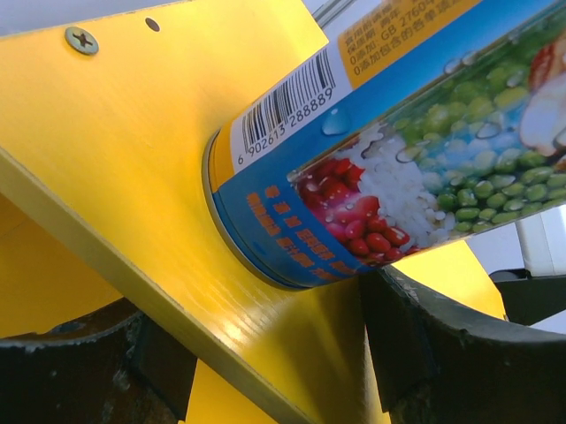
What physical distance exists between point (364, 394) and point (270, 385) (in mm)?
44

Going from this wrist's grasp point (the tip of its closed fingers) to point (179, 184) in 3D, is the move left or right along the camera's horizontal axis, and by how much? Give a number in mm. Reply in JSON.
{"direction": "left", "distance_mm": 27}

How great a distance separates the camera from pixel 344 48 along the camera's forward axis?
0.08 m

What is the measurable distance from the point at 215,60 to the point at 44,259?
17.1 centimetres

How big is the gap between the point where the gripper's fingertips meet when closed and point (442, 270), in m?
0.14

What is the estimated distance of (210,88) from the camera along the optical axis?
0.12 m

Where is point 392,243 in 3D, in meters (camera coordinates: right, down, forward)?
(0.026, 0.008, 0.088)

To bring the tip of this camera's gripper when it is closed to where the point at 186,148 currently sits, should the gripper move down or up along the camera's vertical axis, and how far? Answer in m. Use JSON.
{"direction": "up", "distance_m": 0.037}

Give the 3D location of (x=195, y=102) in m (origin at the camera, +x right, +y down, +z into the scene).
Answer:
(-0.030, -0.035, 0.109)

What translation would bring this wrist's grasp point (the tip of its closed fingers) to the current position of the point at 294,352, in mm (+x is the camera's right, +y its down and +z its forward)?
(4, 22, -50)

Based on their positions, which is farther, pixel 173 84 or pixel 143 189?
pixel 173 84

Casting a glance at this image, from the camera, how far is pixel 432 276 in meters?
0.22

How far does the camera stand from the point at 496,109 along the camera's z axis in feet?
0.20

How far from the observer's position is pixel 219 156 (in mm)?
99

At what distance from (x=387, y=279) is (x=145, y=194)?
0.07 m

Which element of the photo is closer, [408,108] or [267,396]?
[408,108]

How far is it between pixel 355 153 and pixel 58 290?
0.21 m

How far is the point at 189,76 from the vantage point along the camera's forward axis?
0.11 m

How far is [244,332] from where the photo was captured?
0.292 feet

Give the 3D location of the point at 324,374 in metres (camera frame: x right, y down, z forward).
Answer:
(0.011, 0.049, 0.104)

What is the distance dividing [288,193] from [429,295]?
4.7 centimetres

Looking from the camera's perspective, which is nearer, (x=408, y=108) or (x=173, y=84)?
(x=408, y=108)

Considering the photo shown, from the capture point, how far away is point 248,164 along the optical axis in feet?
0.30

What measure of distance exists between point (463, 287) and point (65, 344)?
0.27m

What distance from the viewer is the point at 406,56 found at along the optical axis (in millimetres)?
68
